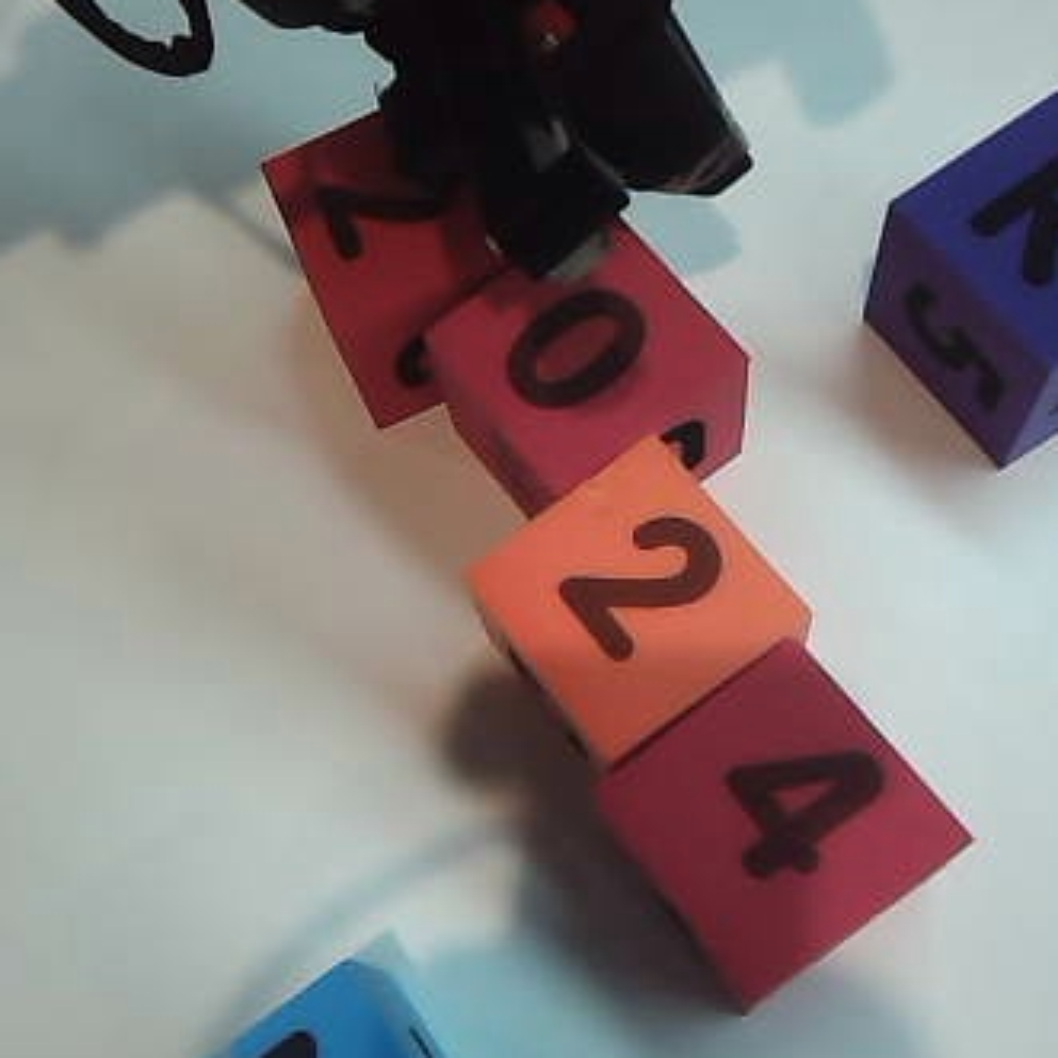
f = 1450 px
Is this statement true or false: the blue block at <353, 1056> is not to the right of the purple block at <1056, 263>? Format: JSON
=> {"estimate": "true"}
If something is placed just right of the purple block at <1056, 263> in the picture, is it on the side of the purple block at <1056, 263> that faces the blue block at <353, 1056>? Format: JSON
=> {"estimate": "no"}
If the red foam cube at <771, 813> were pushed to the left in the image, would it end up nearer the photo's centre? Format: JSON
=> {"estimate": "yes"}
